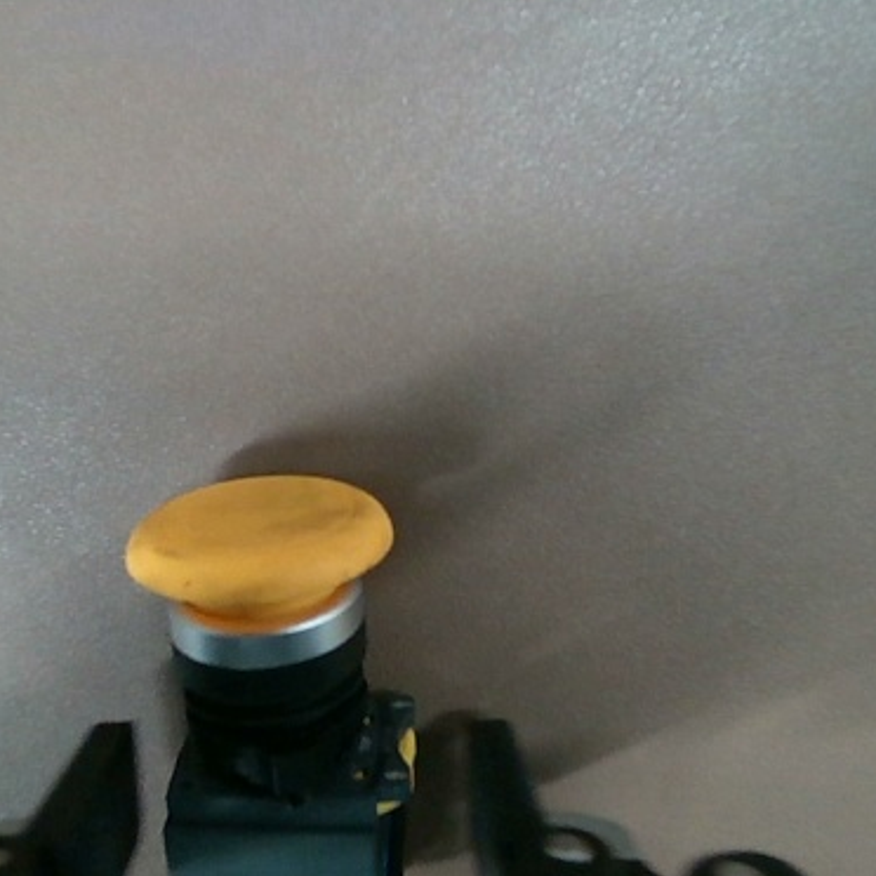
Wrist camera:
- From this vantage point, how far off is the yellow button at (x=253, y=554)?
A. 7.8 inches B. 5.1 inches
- B
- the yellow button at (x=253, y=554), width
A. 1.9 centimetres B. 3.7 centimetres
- B
